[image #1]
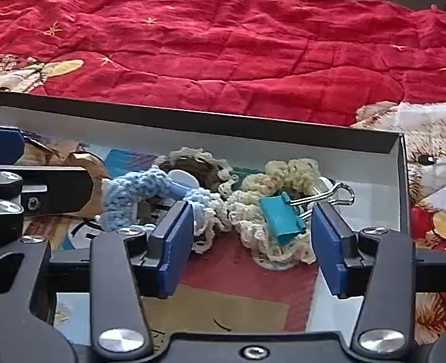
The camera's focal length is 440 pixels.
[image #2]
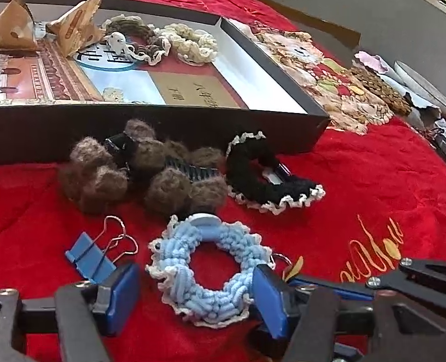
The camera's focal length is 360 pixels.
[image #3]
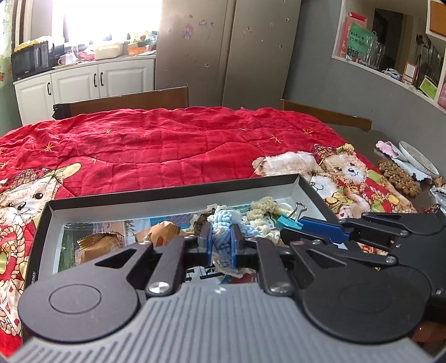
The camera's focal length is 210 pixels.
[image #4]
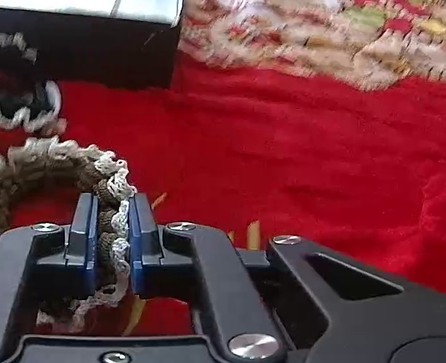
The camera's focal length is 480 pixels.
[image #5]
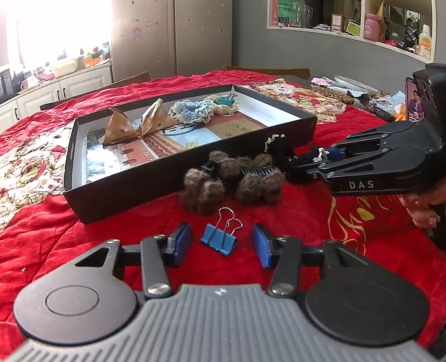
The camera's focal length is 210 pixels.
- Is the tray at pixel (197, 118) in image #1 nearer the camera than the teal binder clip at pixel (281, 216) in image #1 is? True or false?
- false
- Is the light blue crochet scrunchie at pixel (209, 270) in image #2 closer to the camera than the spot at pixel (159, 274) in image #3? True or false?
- false
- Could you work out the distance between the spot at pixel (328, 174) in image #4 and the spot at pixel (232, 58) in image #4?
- approx. 0.101 m
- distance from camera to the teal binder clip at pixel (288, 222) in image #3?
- approx. 0.197 m
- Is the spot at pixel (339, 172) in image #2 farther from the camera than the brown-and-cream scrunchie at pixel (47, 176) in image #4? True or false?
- true
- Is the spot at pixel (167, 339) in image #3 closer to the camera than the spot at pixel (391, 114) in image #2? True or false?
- true
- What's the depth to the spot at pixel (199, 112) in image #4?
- approx. 0.243 m
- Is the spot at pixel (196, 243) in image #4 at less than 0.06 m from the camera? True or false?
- false
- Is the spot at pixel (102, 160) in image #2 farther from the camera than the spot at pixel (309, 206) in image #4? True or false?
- false
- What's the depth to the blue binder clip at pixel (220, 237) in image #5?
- approx. 0.155 m
